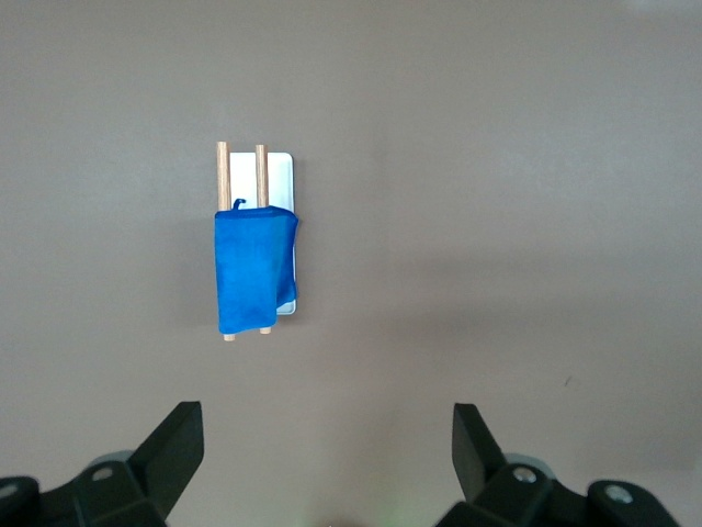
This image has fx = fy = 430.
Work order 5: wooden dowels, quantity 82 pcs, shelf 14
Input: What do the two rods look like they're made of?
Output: Light-coloured wood
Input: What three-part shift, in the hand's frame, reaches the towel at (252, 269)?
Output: 0.116 m to the left, 0.029 m up, 0.367 m forward.
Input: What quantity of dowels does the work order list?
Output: 82 pcs
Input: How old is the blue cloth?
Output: I can't tell its age from a photo.
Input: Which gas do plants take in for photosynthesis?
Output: Carbon dioxide
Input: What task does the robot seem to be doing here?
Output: It looks like the open gripper is about to handle the small item on the surface, perhaps to pick it up or rearrange its cloth.
